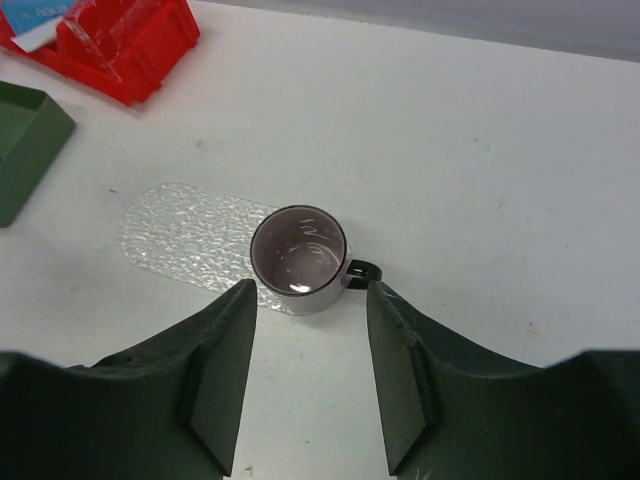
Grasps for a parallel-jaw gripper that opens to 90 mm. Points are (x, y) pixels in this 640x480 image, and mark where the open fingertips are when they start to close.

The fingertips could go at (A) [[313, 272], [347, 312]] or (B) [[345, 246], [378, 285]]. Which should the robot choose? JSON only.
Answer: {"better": "A", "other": "finger_hits_object"}

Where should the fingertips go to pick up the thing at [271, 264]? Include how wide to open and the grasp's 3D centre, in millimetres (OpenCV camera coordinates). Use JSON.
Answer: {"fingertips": [[297, 284], [300, 319]], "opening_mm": 34, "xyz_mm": [-18, 59, 367]}

